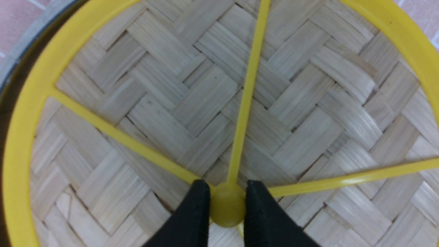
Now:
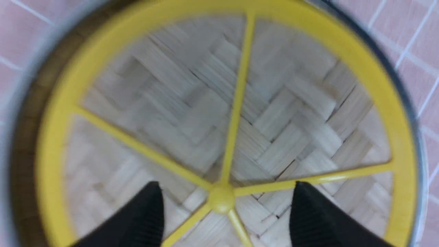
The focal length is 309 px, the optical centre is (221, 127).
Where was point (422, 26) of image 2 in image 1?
out of view
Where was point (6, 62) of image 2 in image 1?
out of view
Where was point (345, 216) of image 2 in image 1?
on the gripper
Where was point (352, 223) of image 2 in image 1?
on the gripper
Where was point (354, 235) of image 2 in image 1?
on the gripper
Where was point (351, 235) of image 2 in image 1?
on the gripper
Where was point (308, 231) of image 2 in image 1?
on the gripper
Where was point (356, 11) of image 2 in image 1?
out of view
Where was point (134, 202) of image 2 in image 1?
on the gripper
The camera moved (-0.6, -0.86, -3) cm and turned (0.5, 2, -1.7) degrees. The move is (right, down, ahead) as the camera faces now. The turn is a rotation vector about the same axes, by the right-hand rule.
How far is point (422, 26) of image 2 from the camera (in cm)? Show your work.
Same point in image 1: out of view, so can't triangulate
Depth by eye ≈ 27.4 cm
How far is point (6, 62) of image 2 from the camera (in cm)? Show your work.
Same point in image 1: out of view, so can't triangulate
Depth by eye ≈ 23.6 cm
